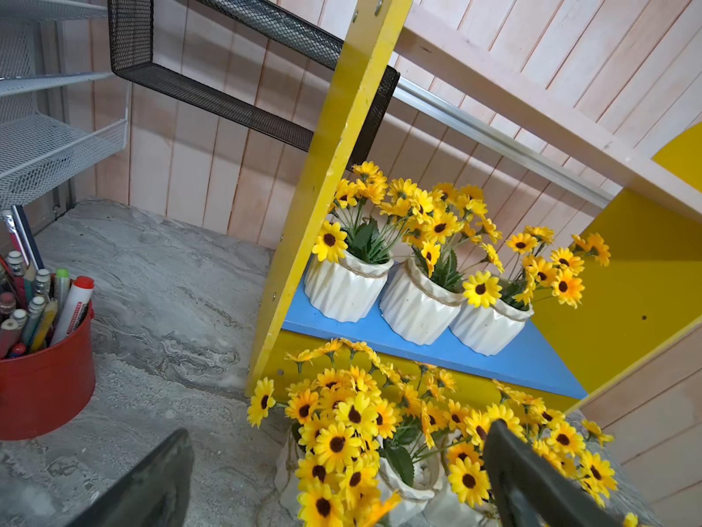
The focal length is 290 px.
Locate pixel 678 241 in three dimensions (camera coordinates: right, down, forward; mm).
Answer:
(440, -27, 418)

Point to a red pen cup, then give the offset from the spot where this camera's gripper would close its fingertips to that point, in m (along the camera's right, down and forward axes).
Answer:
(20,382), offset (-0.261, 0.037, 0.128)

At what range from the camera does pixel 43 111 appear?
0.428 metres

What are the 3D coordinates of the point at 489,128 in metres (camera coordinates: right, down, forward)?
(0.253, -0.231, 0.557)

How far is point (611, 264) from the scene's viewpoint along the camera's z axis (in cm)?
48.3

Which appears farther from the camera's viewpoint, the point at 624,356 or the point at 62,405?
the point at 624,356

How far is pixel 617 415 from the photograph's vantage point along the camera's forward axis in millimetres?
700

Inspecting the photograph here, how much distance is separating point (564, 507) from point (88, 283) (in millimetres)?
348

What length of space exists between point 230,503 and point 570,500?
335 millimetres

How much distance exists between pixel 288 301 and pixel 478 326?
10.35 inches

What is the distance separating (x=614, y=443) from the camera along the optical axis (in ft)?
2.270

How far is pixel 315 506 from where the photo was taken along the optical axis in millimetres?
201

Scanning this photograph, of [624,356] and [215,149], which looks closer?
[624,356]

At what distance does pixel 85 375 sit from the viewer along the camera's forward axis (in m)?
0.282

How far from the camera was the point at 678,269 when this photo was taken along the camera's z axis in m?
0.411

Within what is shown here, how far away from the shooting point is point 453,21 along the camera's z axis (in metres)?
0.491

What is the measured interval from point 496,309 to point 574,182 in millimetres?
430

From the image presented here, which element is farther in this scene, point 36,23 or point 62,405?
point 36,23
